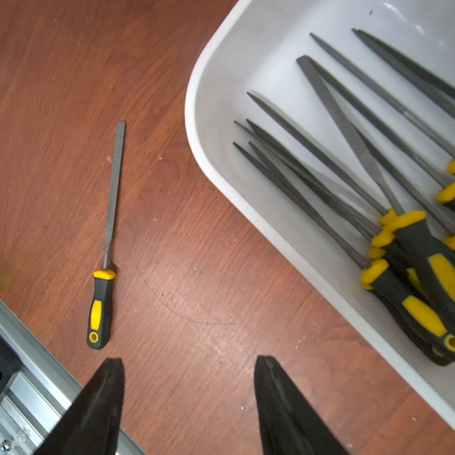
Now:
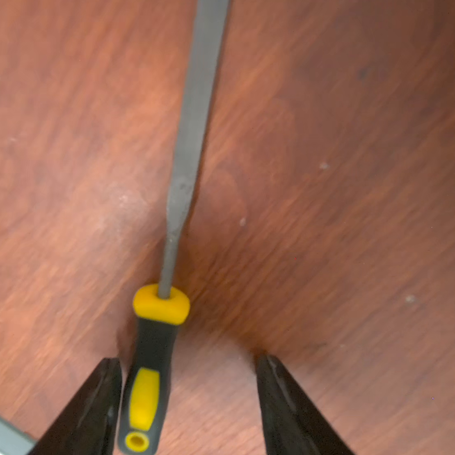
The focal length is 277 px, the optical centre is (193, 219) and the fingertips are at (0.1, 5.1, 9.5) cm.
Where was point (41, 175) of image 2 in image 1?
[68, 229]
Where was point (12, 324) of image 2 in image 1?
[53, 293]
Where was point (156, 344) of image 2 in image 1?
[100, 288]
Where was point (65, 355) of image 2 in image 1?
[71, 306]
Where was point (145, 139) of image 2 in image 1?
[100, 214]
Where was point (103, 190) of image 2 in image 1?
[87, 233]
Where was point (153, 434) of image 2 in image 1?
[100, 333]
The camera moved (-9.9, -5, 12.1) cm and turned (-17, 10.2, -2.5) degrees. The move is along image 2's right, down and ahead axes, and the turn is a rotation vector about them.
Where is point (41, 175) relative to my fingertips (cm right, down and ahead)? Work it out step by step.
Match in image 1: (68, 229)
Lens distortion: small
Corrected for the turn = (68, 229) rotated by (17, -10.2, 2.5) degrees = (-3, 134)
Disparity in x = -3 - 41 = -44 px
Pixels from centre = -3 - 193 = -196 px
Depth = (focal length * move right - pixels from centre * move ahead) / disparity = (277 * (-9.9) - (-196) * 12.1) / (-44) = (-2742.3 - (-2371.6)) / (-44) = -370.7 / (-44) = 8.4 cm
Right of the camera = (x - centre x) * depth / focal length = (41 - 193) * 8.4 / 277 = -4.6 cm
Down from the camera = (y - centre y) * depth / focal length = (175 - 219) * 8.4 / 277 = -1.3 cm
From the fingertips = (right, down, depth) - fingertips = (-4.6, -1.3, 8.4) - (0.1, 5.1, 9.5) = (-4.7, -6.4, -1.1) cm
Between the fingers? no
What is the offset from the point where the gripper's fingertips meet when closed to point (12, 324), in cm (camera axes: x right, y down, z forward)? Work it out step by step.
Match in image 1: (53, 293)
Lens distortion: small
Corrected for the turn = (53, 293) rotated by (17, -10.2, 2.5) degrees = (-11, 205)
Disparity in y = 205 - 324 = -119 px
Pixels from centre = 205 - 219 = -14 px
Depth = (focal length * move down - pixels from centre * move ahead) / disparity = (277 * (-5) - (-14) * 12.1) / (-119) = (-1385 - (-169.4)) / (-119) = -1215.6 / (-119) = 10.2 cm
Right of the camera ≈ -6.7 cm
Down from the camera ≈ 3.6 cm
From the fingertips = (right, down, depth) - fingertips = (-6.7, 3.6, 10.2) - (0.1, 5.1, 9.5) = (-6.8, -1.5, 0.7) cm
Between the fingers? no
